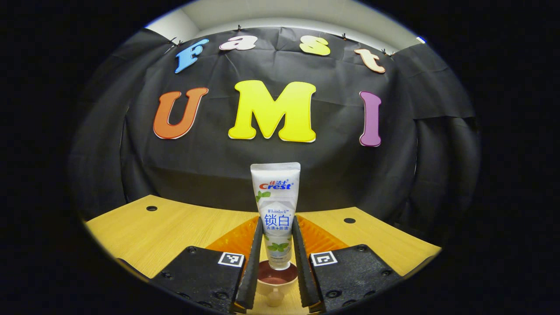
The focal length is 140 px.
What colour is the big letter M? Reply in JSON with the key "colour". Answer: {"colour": "yellow"}
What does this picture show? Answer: A fisheye view shows a two-jawed gripper at a tube of Crest toothpaste over a light wooden table, with colourful letters on a black cloth backdrop.
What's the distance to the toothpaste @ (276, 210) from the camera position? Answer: 11.9 cm
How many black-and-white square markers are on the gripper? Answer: Two markers
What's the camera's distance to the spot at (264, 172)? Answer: 11.4 cm
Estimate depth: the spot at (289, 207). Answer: 11.8 cm
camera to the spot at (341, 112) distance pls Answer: 53.5 cm
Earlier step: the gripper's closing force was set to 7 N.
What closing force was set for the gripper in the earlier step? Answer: The closing force was set to 7 N.
